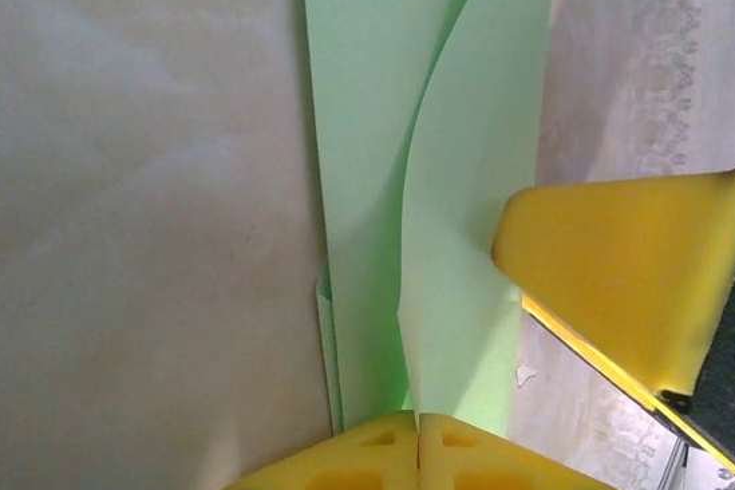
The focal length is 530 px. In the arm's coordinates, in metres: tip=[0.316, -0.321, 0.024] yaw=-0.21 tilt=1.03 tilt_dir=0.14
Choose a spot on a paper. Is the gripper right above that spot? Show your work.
Paper: pixel (457, 230)
Where the gripper would land: (378, 426)
Gap right in the image: about 0.018 m
Gap up in the image: about 0.036 m
Image right, in the arm's axes = (cos(yaw), sin(yaw)) = (cos(-0.21), sin(-0.21)) = (0.978, -0.208)
Image up, in the arm's axes = (-sin(yaw), cos(yaw)) = (0.208, 0.978)
Move = gap right * image right + gap up * image up = 0.018 * (0.978, -0.208) + 0.036 * (0.208, 0.978) = (0.025, 0.031) m
New position = tip + move = (0.316, -0.321) + (0.025, 0.031) = (0.341, -0.290) m
Length of the move = sqrt(0.025^2 + 0.031^2) = 0.040 m
Lined up (within 0.02 m)? 0.040 >= 0.02, so no
